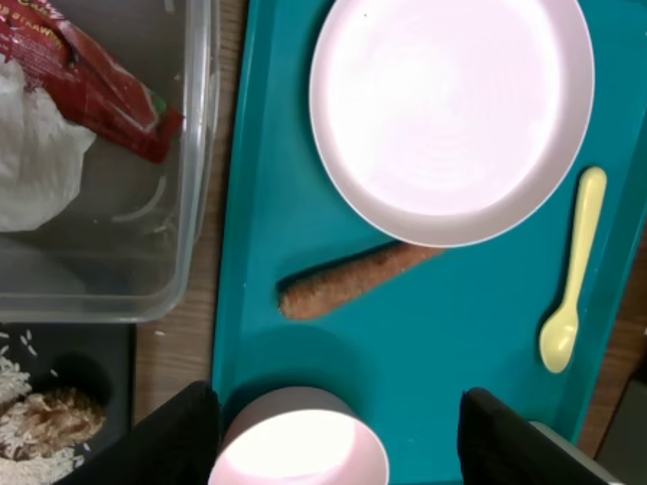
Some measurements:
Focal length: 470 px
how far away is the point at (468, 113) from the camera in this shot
30.2 cm
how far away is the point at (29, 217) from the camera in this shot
24.1 cm
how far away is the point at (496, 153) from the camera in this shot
31.3 cm
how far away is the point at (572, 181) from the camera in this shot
33.4 cm
